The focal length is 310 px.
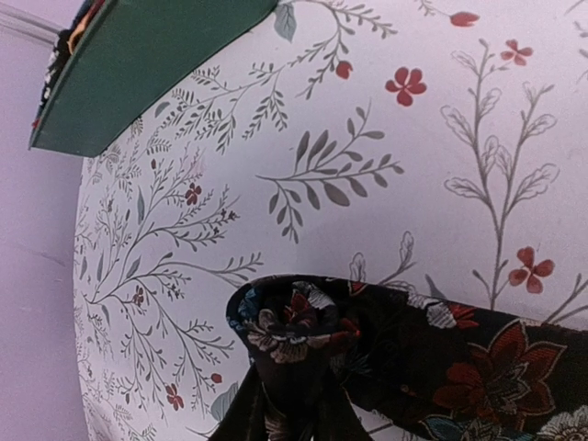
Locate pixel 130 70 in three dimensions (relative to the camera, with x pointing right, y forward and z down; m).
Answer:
(-0.112, 0.183, -0.102)

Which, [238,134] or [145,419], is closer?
[238,134]

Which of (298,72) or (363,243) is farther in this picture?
(298,72)

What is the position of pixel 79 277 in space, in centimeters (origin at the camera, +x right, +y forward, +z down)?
(-24.3, 29.9, 7.0)

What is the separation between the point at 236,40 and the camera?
0.588ft

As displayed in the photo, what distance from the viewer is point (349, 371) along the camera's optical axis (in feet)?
0.315

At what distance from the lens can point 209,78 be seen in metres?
0.190

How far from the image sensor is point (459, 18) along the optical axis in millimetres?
96

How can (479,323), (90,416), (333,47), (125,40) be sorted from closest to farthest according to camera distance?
(479,323) < (333,47) < (125,40) < (90,416)

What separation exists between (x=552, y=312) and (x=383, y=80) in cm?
10.3

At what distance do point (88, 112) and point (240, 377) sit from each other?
23.6 centimetres

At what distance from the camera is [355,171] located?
11.6 centimetres

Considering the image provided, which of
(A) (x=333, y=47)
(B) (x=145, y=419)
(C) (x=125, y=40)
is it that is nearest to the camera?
(A) (x=333, y=47)

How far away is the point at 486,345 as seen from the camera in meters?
0.070

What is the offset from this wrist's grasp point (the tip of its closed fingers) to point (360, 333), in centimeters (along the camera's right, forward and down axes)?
(2.2, 0.1, -1.4)

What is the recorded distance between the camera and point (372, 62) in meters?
0.118

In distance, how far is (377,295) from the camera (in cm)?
9.6

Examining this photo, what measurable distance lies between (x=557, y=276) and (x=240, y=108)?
0.162 meters

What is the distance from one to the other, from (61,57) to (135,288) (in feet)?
0.677

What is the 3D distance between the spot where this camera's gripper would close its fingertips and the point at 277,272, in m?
0.047

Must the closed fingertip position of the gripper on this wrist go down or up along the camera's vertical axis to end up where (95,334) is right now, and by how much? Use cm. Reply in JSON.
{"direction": "down", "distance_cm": 6.5}

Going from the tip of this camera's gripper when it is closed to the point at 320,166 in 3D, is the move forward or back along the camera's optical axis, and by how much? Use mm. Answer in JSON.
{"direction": "forward", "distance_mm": 33}

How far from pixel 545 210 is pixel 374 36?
0.322ft

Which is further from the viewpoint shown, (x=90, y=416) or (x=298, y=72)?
(x=90, y=416)

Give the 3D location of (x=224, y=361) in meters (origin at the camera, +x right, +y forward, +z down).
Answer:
(-0.033, 0.142, 0.072)

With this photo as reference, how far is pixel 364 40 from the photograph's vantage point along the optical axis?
0.122 m

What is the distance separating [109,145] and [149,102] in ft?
0.326
